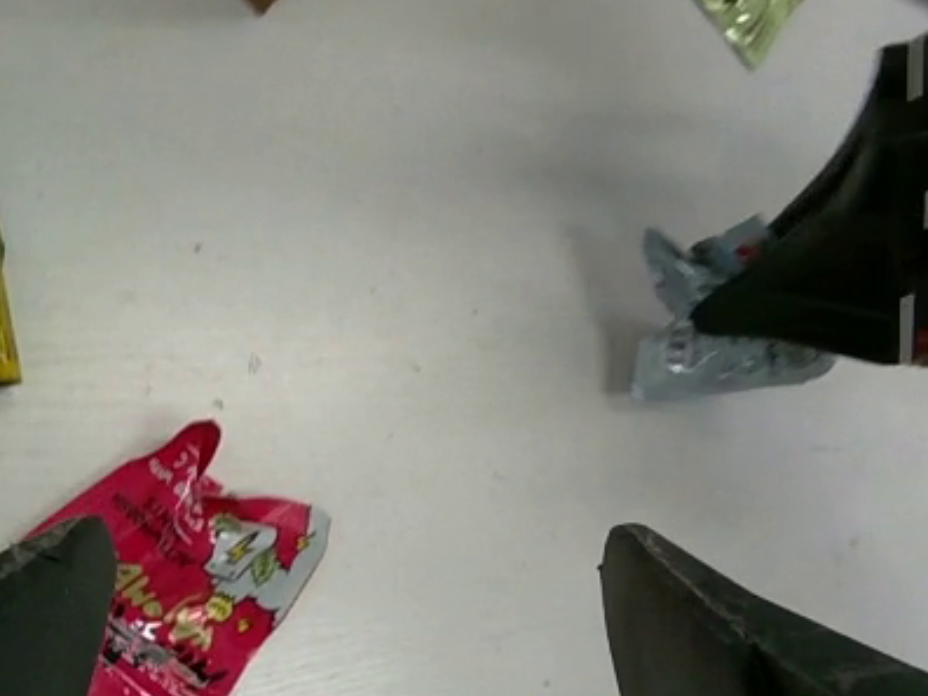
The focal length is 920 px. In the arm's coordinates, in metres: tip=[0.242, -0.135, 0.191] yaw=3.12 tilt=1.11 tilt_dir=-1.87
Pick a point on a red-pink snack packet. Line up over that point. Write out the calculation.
Red-pink snack packet: pixel (212, 563)
Spot straight below the gripper: (110, 559)
Error right in the picture ≈ 0.029 m
Error up in the picture ≈ -0.001 m
Picture right, in the arm's axes = (cos(yaw), sin(yaw)) = (cos(3.12), sin(3.12)) = (-1.000, 0.022)
Picture up, in the arm's axes = (-sin(yaw), cos(yaw)) = (-0.022, -1.000)
Move = error right × picture right + error up × picture up = 0.029 × (-1.000, 0.022) + (-0.001) × (-0.022, -1.000) = (-0.029, 0.002) m
Target = tip + move = (0.242, -0.135) + (-0.029, 0.002) = (0.213, -0.133) m
Length of the move = √((-0.029)² + 0.002²) = 0.029 m
Lined up already (within 0.02 m)? 0.029 ≥ 0.02, so no
